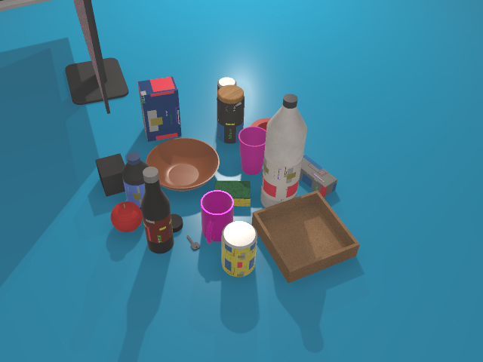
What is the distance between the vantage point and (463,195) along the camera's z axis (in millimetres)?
1266

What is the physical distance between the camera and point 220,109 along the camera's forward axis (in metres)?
1.30

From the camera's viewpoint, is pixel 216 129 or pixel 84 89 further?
pixel 84 89

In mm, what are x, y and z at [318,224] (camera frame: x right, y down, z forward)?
(185, 104, 1182)

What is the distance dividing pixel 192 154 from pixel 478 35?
4.068ft

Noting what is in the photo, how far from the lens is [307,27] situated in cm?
184.4

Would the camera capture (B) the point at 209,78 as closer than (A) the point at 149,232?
No

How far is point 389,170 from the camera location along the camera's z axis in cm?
132.4

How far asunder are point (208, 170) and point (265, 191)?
179 mm

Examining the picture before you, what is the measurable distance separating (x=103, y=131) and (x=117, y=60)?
1.148 feet

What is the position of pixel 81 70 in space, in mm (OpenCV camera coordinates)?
(-514, -356, 1588)

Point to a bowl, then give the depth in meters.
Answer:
(183, 163), 1.312 meters

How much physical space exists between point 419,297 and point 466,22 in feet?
4.30

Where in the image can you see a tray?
(304, 235)

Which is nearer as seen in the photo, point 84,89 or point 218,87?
point 218,87

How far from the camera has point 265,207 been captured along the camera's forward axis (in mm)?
1217

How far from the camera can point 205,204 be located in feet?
3.72

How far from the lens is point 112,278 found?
1.06 metres

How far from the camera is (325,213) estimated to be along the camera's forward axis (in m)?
1.18
